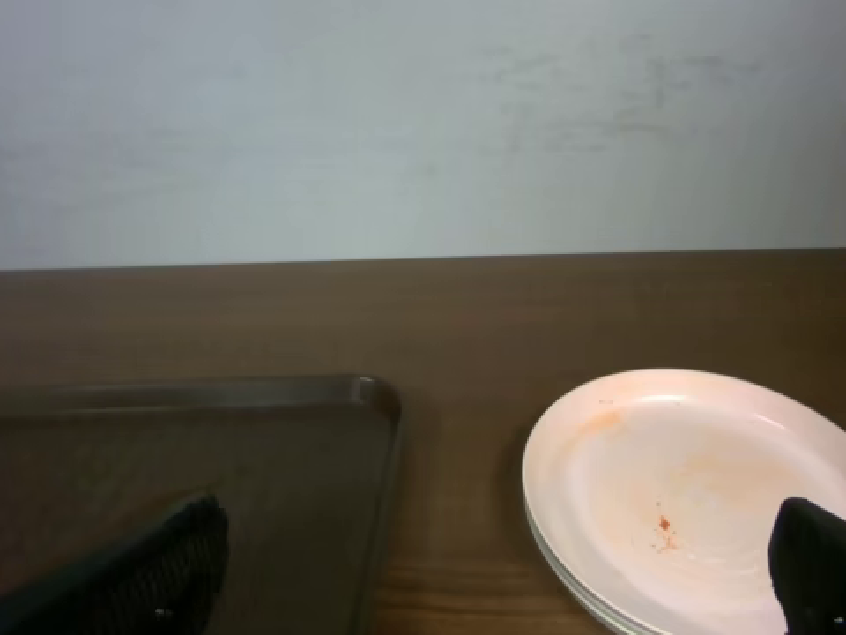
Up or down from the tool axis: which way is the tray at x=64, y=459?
Down.
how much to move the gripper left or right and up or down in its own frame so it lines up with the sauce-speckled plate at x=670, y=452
10.2cm right, 14.2cm down.
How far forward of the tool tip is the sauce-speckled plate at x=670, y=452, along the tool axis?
20.2cm.
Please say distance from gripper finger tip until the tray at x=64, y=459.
39.7cm.
